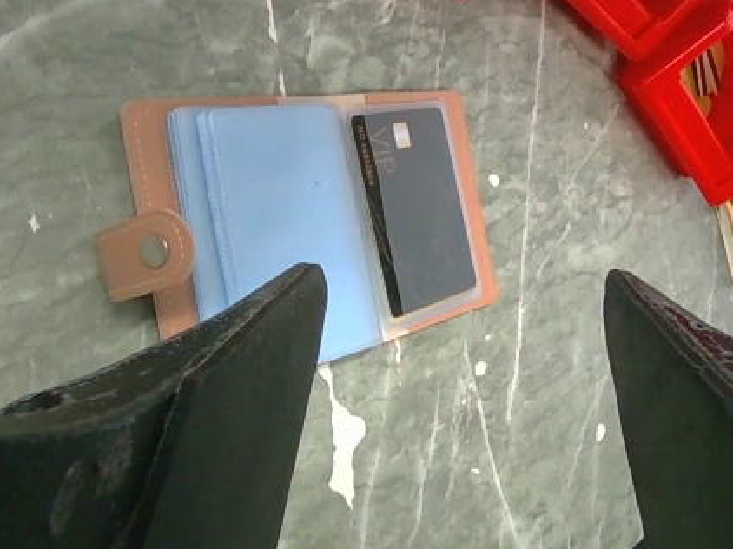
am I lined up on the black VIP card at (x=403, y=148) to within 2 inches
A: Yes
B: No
B
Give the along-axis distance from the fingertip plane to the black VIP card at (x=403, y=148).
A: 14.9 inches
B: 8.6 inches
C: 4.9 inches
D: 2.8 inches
C
